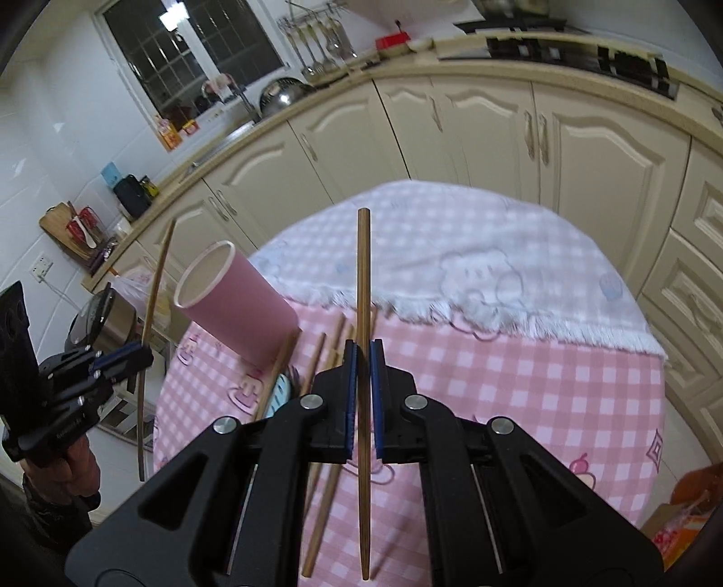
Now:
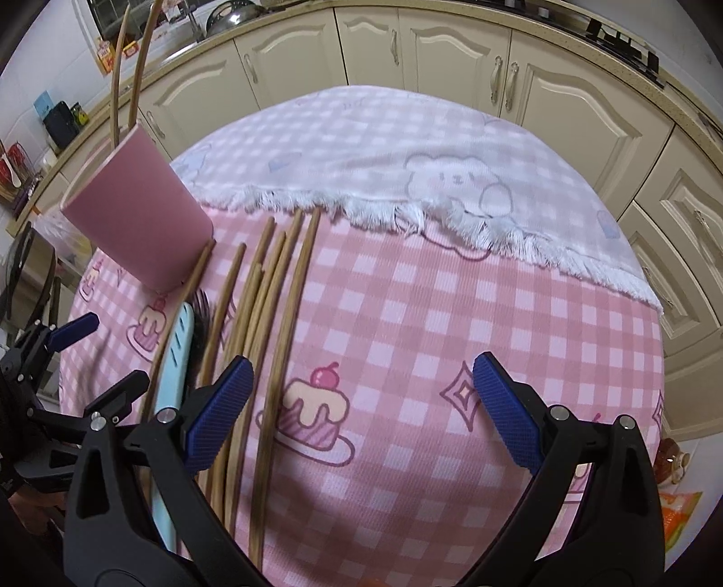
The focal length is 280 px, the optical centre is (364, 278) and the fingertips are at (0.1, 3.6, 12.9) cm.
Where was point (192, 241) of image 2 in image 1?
[281, 328]
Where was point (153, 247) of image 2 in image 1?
[253, 333]
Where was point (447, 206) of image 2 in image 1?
[464, 303]
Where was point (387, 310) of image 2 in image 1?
[423, 381]
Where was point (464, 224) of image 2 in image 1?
[479, 315]
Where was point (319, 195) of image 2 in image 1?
[375, 297]
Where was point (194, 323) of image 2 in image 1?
[291, 389]
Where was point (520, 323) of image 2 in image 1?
[520, 385]
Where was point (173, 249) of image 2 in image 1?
[268, 334]
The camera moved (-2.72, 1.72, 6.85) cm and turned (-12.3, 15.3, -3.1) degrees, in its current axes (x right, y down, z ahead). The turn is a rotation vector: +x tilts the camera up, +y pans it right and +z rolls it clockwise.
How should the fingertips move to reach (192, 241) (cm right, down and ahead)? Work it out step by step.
Match in image 1: (281, 328)
Lens distortion: too large to triangulate
Depth ≈ 17.3 cm
Right of the camera ≈ -12.4 cm
Down from the camera ≈ -2.7 cm
Offset = (right, down, depth) - fingertips = (-12.4, -2.7, 17.3) - (0.1, 3.6, 12.9) = (-12.5, -6.3, 4.4) cm
Is that point where the fingertips would close? no
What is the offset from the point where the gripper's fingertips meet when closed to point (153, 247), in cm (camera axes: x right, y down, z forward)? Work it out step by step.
Match in image 1: (253, 333)
Lens distortion: too large to triangulate
Depth ≈ 14.5 cm
Right of the camera ≈ -13.8 cm
Down from the camera ≈ -2.0 cm
Offset = (right, down, depth) - fingertips = (-13.8, -2.0, 14.5) - (0.1, 3.6, 12.9) = (-13.9, -5.6, 1.6) cm
Is that point where the fingertips would close? no
